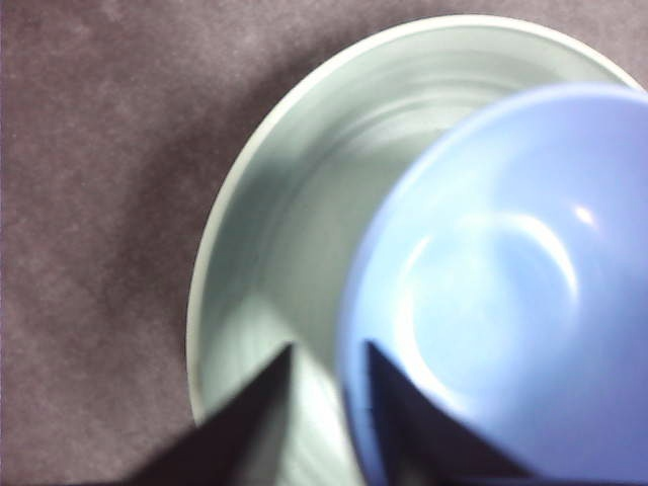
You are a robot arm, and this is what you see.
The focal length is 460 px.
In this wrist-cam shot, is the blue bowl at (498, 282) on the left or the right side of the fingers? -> Right.
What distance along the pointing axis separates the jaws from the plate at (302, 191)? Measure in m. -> Approximately 0.049 metres.
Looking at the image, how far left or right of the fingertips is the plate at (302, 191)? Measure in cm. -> Left: 1.1 centimetres.
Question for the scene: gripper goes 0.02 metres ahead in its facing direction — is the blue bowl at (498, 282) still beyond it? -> Yes.
